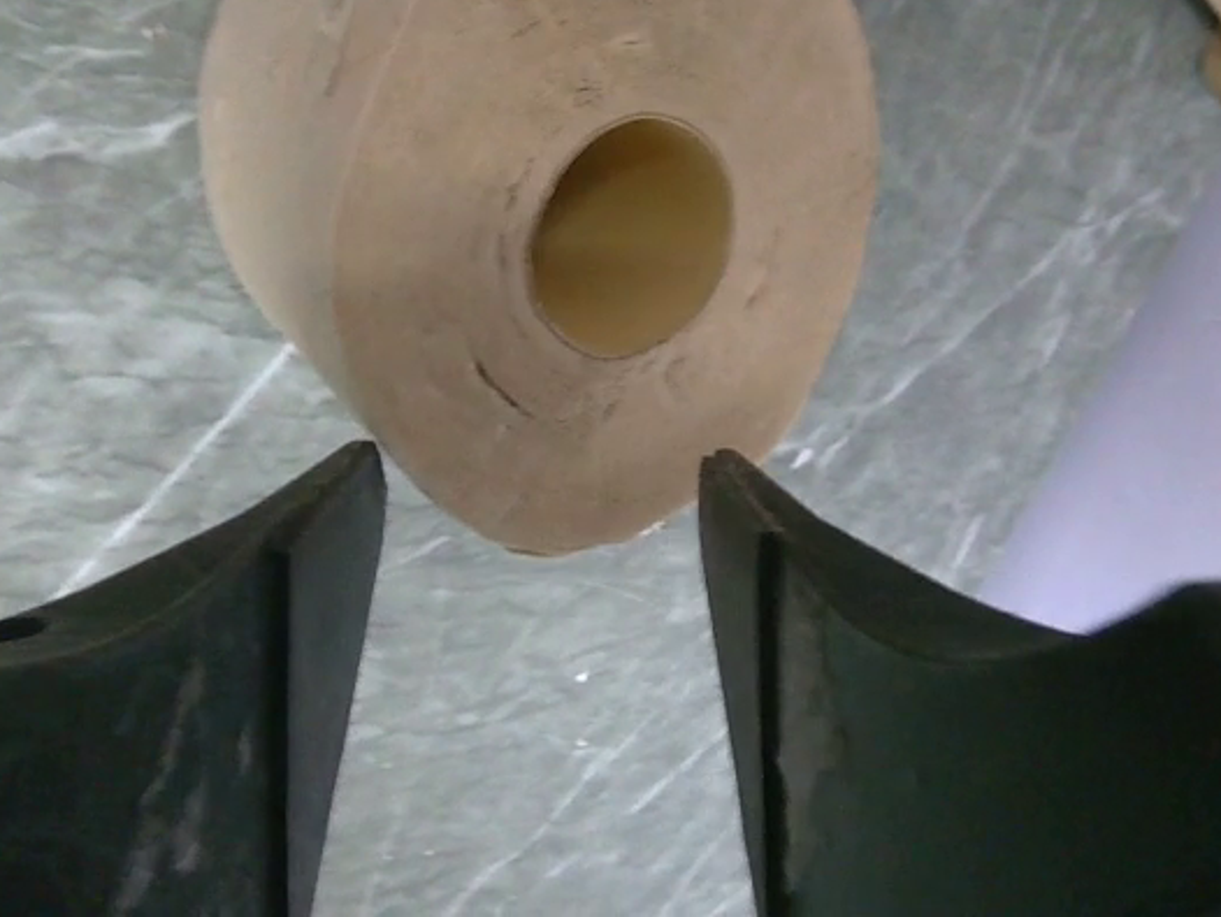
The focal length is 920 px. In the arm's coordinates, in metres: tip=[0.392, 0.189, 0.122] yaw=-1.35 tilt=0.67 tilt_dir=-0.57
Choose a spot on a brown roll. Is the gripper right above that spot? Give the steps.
Brown roll: at (446, 152)
Where the gripper would land: (543, 442)
Error right in the picture ≈ -0.016 m
Error up in the picture ≈ 0.050 m
Picture right, in the arm's axes = (cos(yaw), sin(yaw)) = (cos(-1.35), sin(-1.35)) = (0.219, -0.976)
Picture up, in the arm's axes = (-sin(yaw), cos(yaw)) = (0.976, 0.219)
Move = error right × picture right + error up × picture up = -0.016 × (0.219, -0.976) + 0.050 × (0.976, 0.219) = (0.045, 0.027) m
Goal = tip + move = (0.392, 0.189) + (0.045, 0.027) = (0.437, 0.216) m
Distance to move = √(0.045² + 0.027²) = 0.052 m
Lined up (within 0.02 m)? 0.052 ≥ 0.02, so no
